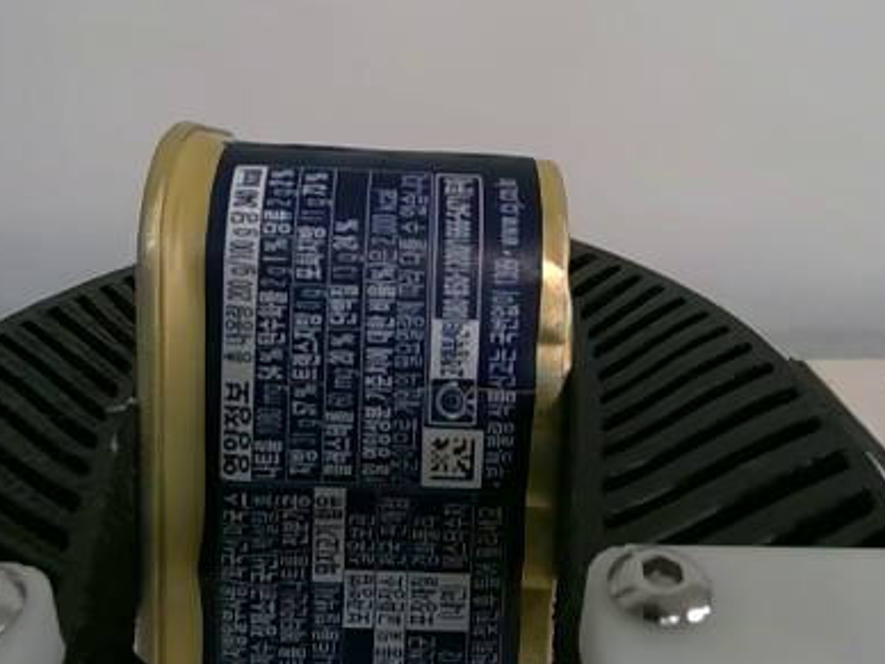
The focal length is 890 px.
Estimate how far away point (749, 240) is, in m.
0.518
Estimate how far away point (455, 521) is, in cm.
10.2
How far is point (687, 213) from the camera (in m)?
0.489
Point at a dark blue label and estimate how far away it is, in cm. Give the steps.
Pixel: (370, 279)
Edges: (207, 479), (522, 484)
Apparent size = √((522 − 207)² + (484 − 479)²) = 315 px
Real size ≈ 3.6 cm
Distance = focal length × real size / apparent size = 890 × 3.6 / 315 = 10.2 cm
